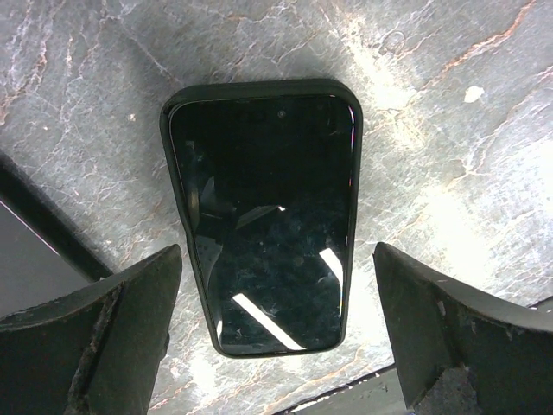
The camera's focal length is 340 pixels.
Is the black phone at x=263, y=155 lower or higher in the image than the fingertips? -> higher
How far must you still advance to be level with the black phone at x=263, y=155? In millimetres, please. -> 19 mm
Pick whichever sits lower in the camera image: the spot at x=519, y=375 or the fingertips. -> the spot at x=519, y=375
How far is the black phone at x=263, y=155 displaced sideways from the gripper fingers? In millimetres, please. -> 5 mm left
